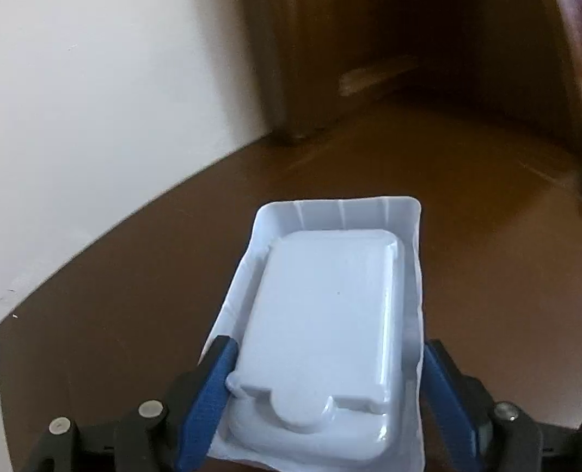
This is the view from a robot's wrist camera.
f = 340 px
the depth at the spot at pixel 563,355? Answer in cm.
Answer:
10.8 cm
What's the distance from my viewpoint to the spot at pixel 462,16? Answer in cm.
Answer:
23.6 cm
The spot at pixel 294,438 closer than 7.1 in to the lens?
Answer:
Yes
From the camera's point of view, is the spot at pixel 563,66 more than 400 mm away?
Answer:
No
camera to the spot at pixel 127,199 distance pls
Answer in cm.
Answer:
24.5 cm
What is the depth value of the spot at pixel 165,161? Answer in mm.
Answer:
251 mm
